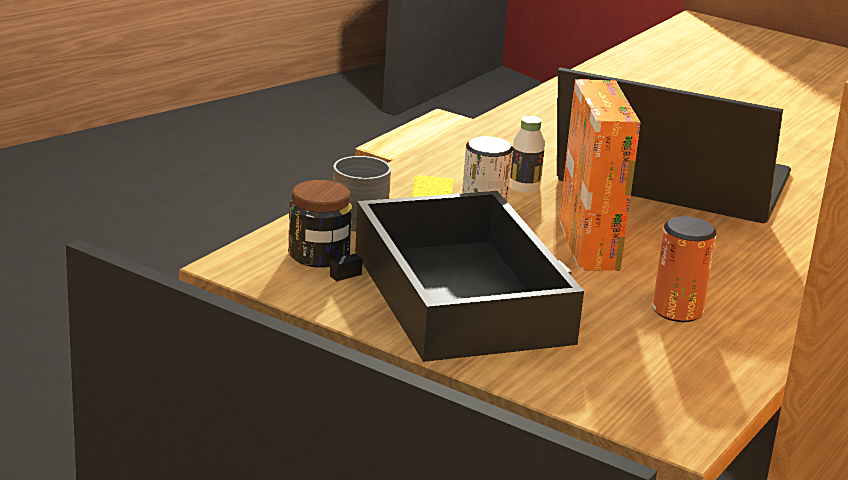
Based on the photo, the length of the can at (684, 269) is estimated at 0.13 metres.
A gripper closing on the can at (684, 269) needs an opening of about 0.06 metres.
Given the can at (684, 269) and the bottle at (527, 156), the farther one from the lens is the bottle.
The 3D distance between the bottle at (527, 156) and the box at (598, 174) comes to 0.27 metres.
